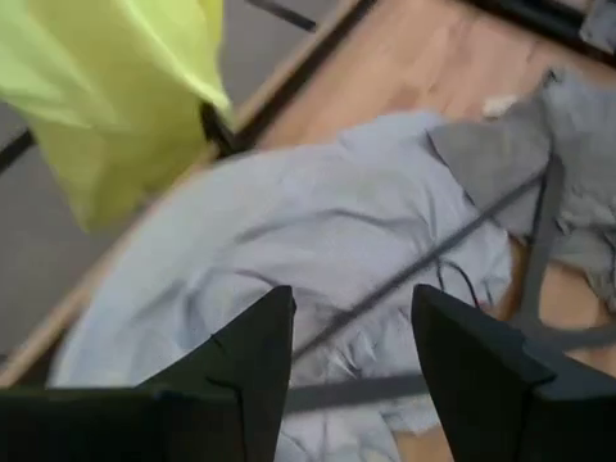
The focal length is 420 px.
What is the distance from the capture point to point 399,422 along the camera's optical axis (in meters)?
0.346

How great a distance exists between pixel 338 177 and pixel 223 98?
0.571 ft

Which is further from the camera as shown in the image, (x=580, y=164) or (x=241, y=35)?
(x=241, y=35)

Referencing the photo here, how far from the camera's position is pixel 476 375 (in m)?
0.072

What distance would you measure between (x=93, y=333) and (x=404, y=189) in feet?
1.026

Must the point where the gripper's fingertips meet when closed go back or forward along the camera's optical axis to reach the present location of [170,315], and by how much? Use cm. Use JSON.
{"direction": "forward", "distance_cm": 22.5}

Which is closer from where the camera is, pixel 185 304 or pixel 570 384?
pixel 570 384

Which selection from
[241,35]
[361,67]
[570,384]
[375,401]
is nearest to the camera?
[570,384]

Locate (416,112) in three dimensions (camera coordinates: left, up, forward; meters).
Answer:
(-0.138, 0.151, 0.526)

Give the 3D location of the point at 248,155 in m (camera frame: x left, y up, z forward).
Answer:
(0.062, 0.078, 0.437)

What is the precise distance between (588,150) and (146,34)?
18.32 inches

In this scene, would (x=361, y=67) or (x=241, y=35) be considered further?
(x=241, y=35)

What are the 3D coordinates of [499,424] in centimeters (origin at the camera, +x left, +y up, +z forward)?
(-3.1, -3.1, 6.5)

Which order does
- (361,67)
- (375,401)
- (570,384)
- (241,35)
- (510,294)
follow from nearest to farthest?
(570,384), (375,401), (510,294), (361,67), (241,35)

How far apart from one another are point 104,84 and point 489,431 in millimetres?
401

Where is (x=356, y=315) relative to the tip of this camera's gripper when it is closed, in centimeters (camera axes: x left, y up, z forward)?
(-2.9, -5.3, 25.4)

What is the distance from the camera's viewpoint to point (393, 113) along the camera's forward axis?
522mm

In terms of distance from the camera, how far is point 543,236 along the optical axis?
1.422ft

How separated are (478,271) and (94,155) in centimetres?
38.8

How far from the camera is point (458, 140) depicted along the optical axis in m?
0.476

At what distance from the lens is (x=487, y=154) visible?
0.462 metres

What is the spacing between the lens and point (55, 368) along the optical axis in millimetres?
323

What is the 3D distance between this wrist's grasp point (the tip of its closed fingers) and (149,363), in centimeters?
26.1

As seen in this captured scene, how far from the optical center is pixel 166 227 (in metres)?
0.384

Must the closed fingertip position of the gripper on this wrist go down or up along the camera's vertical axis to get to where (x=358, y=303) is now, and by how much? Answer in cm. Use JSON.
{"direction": "down", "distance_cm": 4.4}

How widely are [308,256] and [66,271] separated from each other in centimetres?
108.4

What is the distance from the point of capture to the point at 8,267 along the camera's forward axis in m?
1.191
